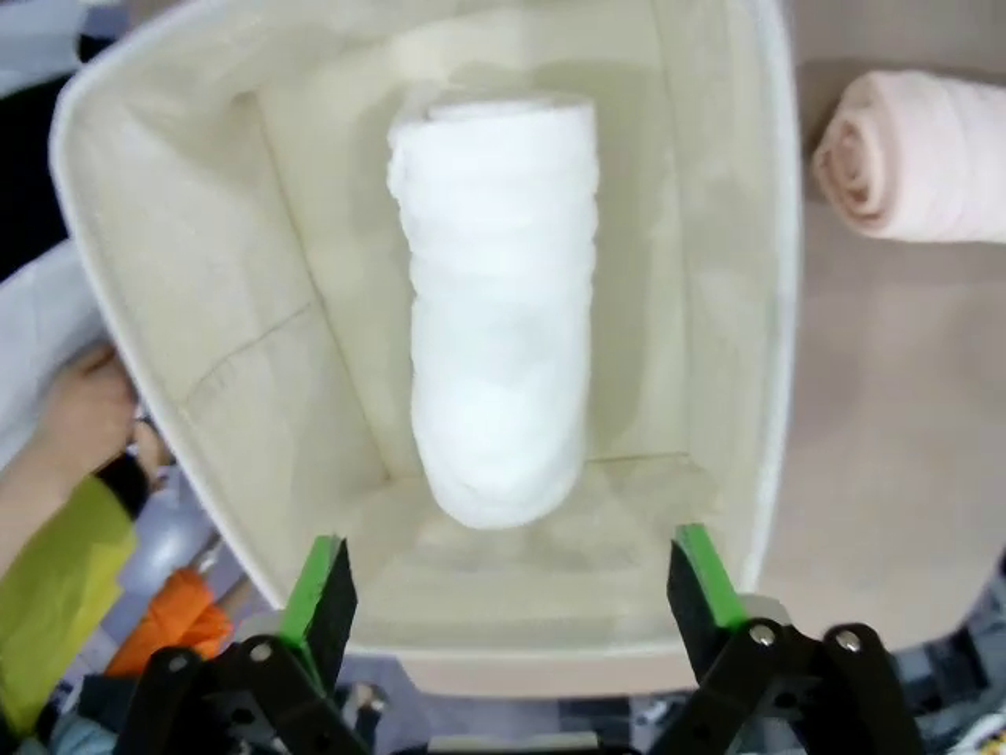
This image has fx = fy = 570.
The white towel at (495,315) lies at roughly 21.8 cm from the camera.
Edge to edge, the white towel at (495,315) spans 7.5 cm.
